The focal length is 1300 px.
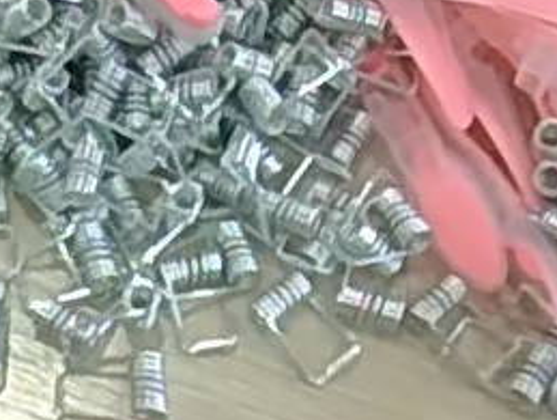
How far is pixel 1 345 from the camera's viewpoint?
0.277 m

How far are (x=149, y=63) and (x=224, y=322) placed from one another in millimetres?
62

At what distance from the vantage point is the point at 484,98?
305 millimetres

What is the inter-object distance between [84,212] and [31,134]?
25 millimetres

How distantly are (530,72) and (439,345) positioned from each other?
0.065 m

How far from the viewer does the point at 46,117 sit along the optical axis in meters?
0.302

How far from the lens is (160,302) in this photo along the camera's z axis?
0.932 ft

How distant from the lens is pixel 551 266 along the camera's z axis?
287 mm

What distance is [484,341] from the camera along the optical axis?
0.290m

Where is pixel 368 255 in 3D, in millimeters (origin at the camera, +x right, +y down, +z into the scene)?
(19, 10, 288)

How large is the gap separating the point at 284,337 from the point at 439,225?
43 millimetres

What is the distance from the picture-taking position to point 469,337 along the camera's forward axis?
0.290m

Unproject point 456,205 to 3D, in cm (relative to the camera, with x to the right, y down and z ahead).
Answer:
(3.9, -0.1, 29.7)

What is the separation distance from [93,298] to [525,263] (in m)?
0.094

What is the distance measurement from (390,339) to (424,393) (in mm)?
14

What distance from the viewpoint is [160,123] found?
298mm

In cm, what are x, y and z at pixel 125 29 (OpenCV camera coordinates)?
(-3.5, -4.1, 29.6)

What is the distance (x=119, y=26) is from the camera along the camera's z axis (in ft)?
0.970
